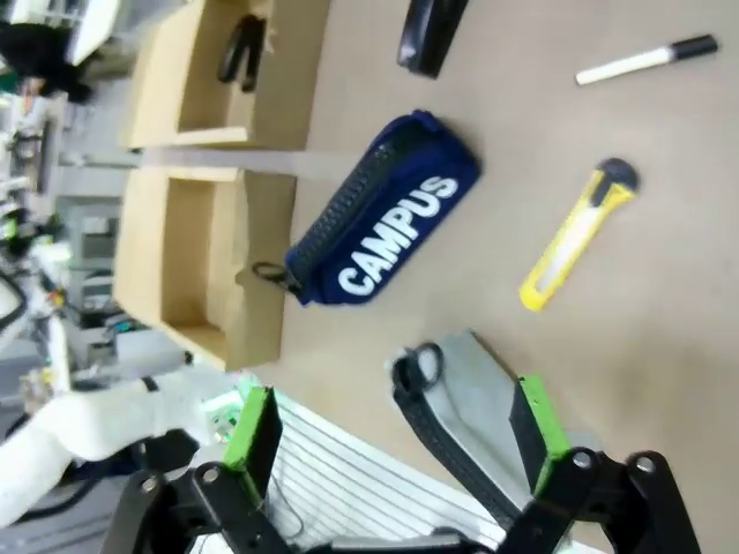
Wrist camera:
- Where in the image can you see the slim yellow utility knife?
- (574,237)
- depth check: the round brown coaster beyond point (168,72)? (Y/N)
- I can't find the round brown coaster in this picture.
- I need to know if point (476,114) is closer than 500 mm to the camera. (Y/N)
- Y
